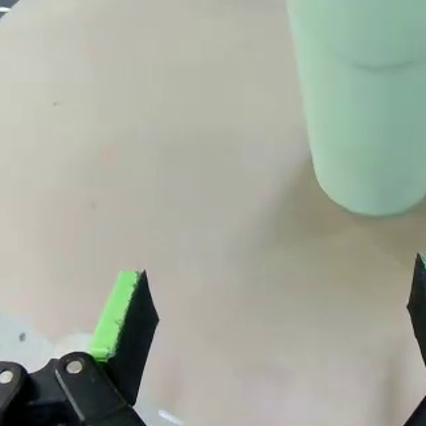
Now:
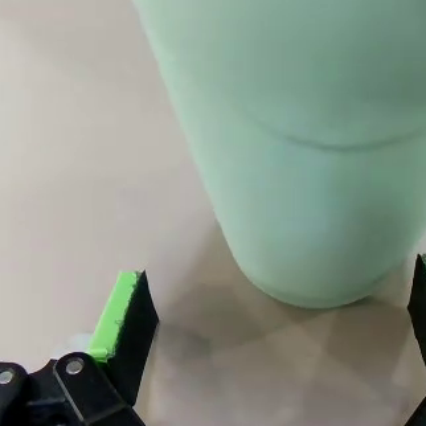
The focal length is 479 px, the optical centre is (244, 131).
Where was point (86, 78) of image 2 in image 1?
[209, 57]
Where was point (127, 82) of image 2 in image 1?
[241, 60]
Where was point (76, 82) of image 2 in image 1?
[201, 60]
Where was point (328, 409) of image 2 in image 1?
[380, 272]
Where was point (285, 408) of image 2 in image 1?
[350, 269]
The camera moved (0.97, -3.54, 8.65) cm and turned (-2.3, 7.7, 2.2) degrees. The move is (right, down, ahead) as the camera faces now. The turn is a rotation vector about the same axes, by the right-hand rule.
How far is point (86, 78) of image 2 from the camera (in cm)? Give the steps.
In image 1: (209, 57)
Lens distortion: too large to triangulate
Estimated depth ~ 22.8 cm
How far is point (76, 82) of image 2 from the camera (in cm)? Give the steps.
In image 1: (201, 60)
Lens distortion: too large to triangulate
Estimated depth ~ 22.7 cm
